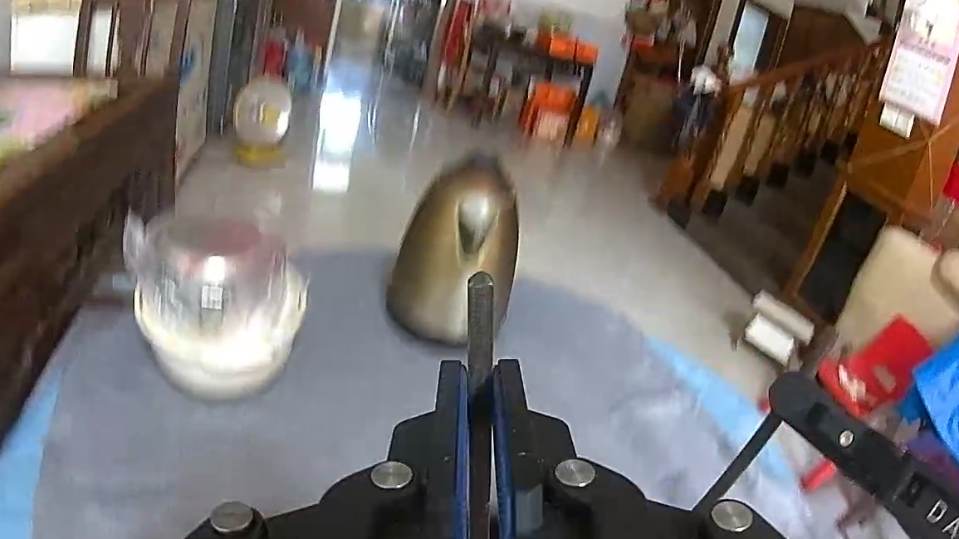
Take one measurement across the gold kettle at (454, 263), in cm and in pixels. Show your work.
Actual size ≈ 23.5 cm
Endpoints: (438, 340), (477, 154)
Size in pixels = sqrt((477 - 438)^2 + (340 - 154)^2) = 190 px
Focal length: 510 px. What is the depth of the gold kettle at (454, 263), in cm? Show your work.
Distance from the camera = focal length * actual size / size in pixels = 510 * 23.5 / 190 = 63.1 cm
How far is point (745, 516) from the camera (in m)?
0.061
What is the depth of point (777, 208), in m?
2.814
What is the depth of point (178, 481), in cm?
36.6
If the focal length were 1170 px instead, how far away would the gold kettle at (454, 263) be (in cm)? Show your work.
Distance from the camera = focal length * actual size / size in pixels = 1170 * 23.5 / 190 = 144.7 cm
